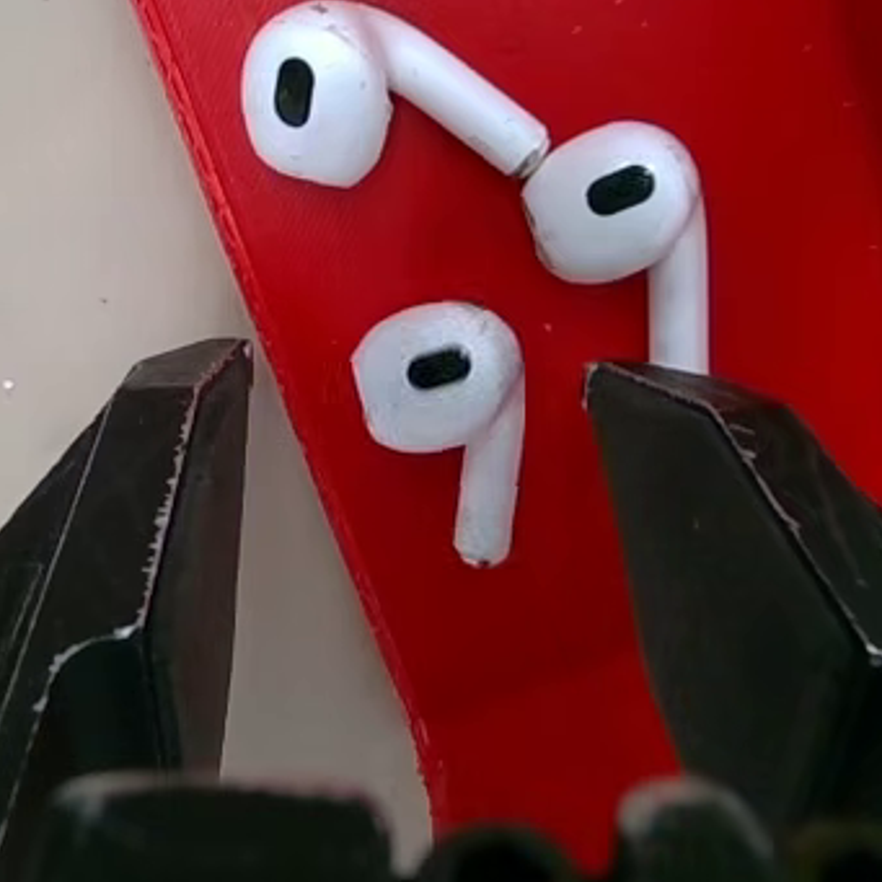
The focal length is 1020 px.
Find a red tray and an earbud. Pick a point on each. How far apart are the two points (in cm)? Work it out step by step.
Red tray: pixel (844, 16), depth: about 10.9 cm
Earbud: pixel (438, 371), depth: about 10.9 cm
Offset in the image plane: about 5.8 cm
Depth offset = 10.9 - 10.9 = 0.0 cm
Distance = sqrt(offset in the image plane^2 + depth offset^2) = sqrt(5.8^2 + 0.0^2) = 5.8 cm
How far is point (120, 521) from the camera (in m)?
0.069
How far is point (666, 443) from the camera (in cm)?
9.0
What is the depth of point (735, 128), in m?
0.111
